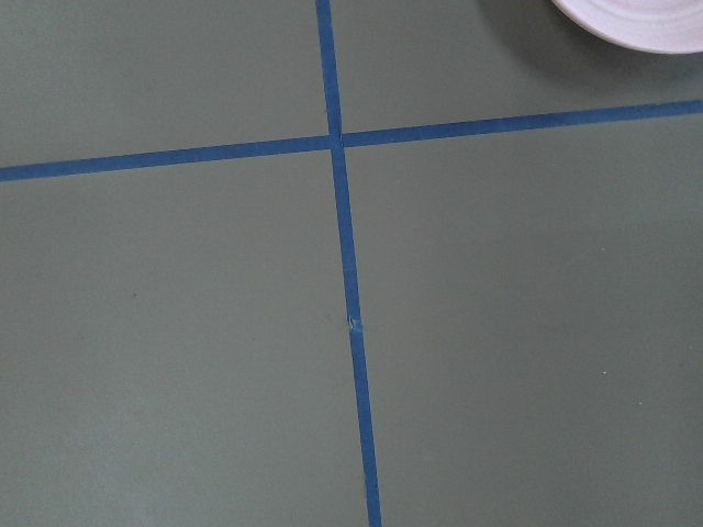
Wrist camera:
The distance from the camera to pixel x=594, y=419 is 15.4 inches.
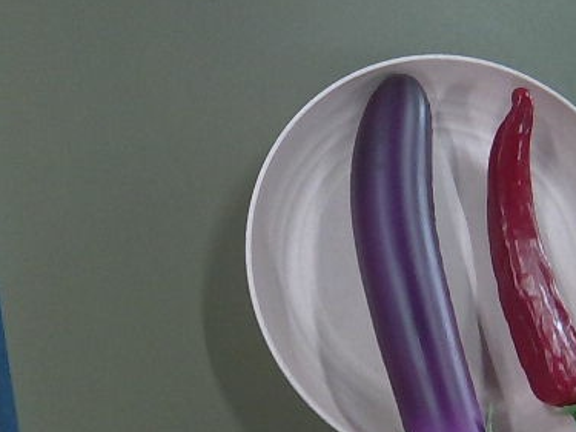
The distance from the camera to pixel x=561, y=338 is 14.2 inches.
